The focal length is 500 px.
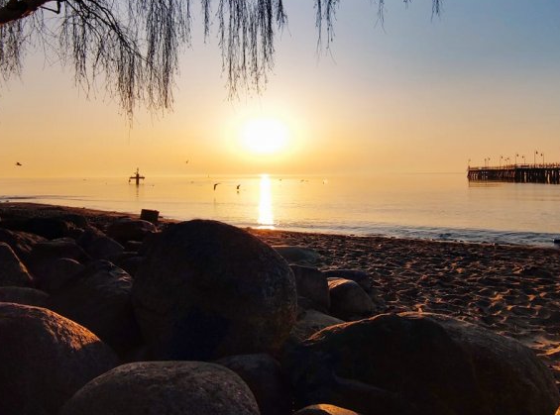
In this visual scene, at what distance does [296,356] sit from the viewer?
3072mm

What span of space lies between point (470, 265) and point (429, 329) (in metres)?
8.97

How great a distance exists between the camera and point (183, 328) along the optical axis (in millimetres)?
3334

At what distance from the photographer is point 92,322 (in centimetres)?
372

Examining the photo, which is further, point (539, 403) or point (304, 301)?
point (304, 301)

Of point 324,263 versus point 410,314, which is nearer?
point 410,314

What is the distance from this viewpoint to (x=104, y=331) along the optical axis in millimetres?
3654

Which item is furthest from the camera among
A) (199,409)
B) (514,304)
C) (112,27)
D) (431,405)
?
(514,304)

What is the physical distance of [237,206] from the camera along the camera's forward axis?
148 ft

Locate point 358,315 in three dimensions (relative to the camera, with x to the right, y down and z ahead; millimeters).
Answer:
(906, 1230, 5905)

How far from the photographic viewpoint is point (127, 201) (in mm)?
49842

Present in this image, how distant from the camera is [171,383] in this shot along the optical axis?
219cm

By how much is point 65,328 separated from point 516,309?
20.7 feet

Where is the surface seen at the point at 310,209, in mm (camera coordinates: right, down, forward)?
(2447, 89, 39744)

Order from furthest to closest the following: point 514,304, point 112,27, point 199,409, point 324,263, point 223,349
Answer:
point 324,263 > point 514,304 > point 112,27 > point 223,349 > point 199,409

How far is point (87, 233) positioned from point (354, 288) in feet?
13.4

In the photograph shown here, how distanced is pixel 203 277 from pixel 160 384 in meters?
1.24

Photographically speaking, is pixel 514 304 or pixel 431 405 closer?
pixel 431 405

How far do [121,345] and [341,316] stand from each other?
280 cm

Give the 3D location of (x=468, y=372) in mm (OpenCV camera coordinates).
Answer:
(1013, 880, 2767)

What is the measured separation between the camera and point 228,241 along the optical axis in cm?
352

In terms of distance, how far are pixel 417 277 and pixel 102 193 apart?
69.1 m

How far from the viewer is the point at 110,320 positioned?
12.2ft
